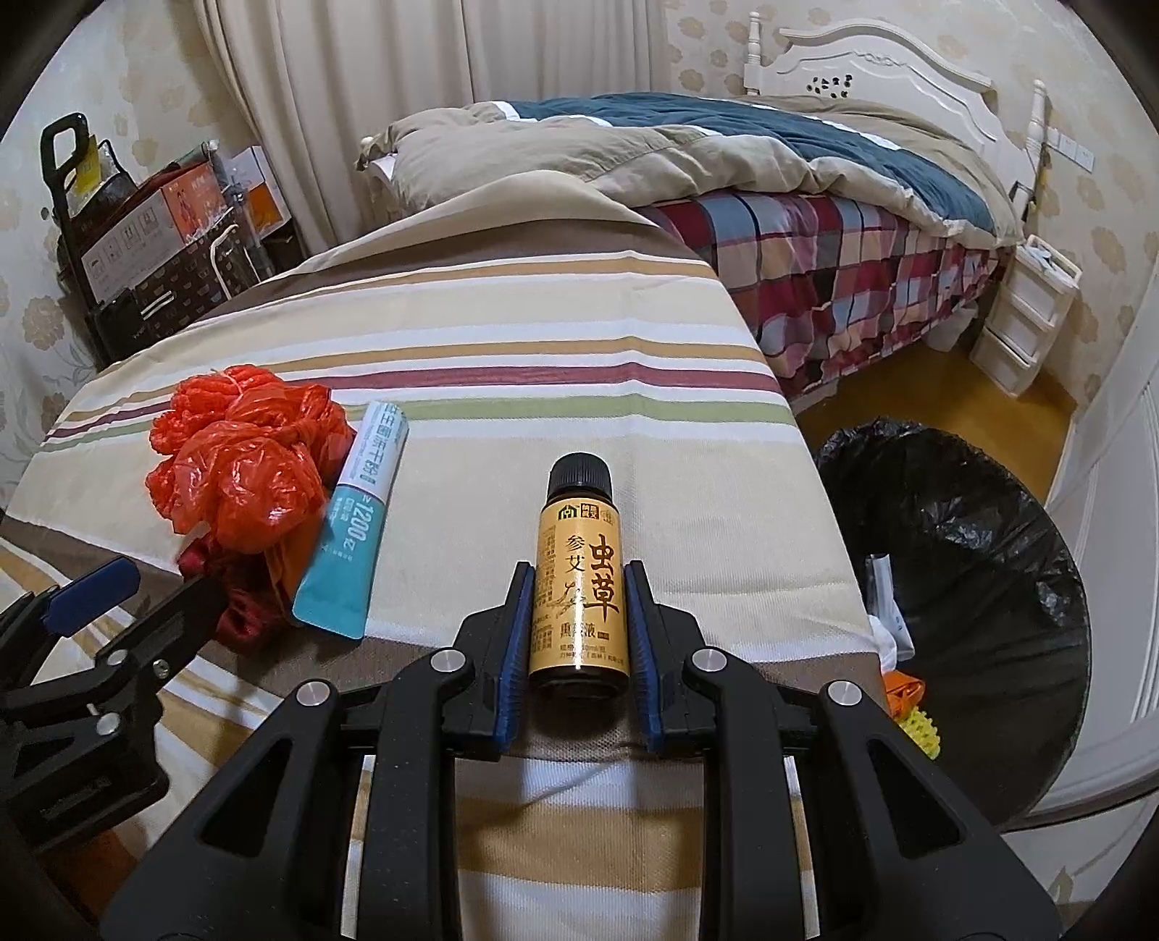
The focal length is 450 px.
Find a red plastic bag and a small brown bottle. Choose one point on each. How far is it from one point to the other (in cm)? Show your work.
Red plastic bag: pixel (251, 446), depth ≈ 10.7 cm
Small brown bottle: pixel (577, 619), depth ≈ 9.6 cm
Gap across the image ≈ 10.5 cm
Depth gap = 10.7 - 9.6 = 1.1 cm
Straight-line distance = √(gap across the image² + depth gap²) = √(10.5² + 1.1²) = 10.6 cm
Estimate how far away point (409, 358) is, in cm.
20.7
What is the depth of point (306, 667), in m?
0.11
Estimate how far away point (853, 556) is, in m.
0.29
